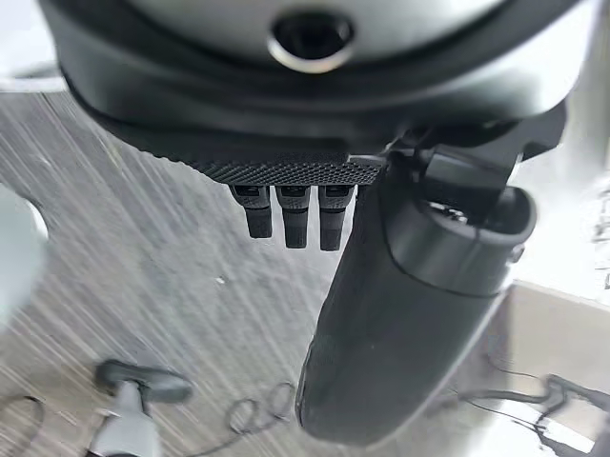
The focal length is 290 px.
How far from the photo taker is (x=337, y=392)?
81mm

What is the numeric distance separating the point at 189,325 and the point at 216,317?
0.058m

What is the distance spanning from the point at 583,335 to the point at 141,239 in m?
1.879

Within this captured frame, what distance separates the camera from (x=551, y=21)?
41mm

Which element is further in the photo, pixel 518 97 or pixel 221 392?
pixel 221 392

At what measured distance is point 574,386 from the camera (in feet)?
4.019

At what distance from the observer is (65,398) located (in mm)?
531

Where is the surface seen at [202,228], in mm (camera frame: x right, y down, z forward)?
(-237, -22, 587)

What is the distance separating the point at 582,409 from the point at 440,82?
171.1 centimetres

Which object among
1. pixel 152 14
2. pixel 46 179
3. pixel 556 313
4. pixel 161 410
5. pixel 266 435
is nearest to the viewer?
pixel 152 14

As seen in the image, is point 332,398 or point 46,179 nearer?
point 332,398

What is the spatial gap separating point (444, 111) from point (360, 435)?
9.0 centimetres

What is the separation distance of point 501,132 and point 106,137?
590mm

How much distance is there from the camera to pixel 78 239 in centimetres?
48.9

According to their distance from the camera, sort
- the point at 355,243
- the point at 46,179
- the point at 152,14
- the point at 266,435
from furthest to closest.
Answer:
the point at 266,435 → the point at 46,179 → the point at 355,243 → the point at 152,14

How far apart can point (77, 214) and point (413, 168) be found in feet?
1.966

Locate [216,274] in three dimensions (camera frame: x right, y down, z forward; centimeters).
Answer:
(-22.3, 7.6, 62.7)

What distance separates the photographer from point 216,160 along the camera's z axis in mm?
70

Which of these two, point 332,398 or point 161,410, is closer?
point 332,398

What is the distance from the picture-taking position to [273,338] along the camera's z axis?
0.748m

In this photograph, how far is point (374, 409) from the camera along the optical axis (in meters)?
0.080

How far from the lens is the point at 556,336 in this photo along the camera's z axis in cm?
151.0

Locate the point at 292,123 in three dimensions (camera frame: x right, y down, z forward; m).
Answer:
(-0.005, -0.022, 0.053)
